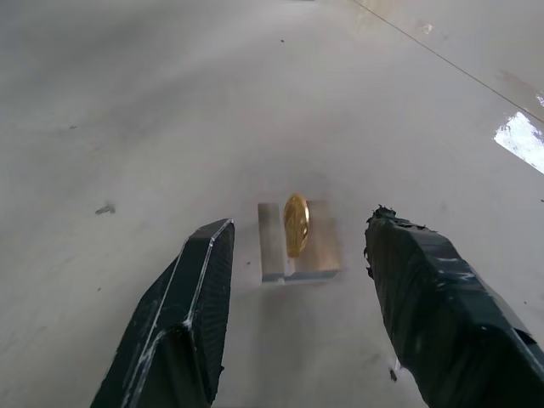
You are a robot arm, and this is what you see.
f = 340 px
- Tell me the distance from the camera to the point at (176, 110). Answer in centimeters.
- approximately 17.0 cm
- Looking at this photo, what's the depth of the point at (340, 110), in centimeters?
- approximately 17.9 cm
- Depth estimate for the point at (69, 293), please. Answer in centimeters.
- approximately 12.2 cm
- Now determine: the point at (538, 150) or the point at (362, 35), which is farther from the camera?
- the point at (362, 35)
